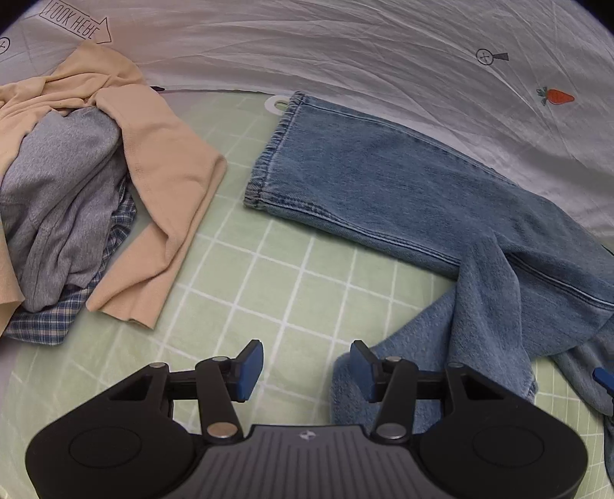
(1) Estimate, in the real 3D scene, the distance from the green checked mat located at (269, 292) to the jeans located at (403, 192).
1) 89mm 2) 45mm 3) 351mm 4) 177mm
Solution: 4
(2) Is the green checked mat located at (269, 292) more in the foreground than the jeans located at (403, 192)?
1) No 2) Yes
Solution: 2
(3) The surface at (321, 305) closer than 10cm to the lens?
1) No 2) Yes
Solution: 1
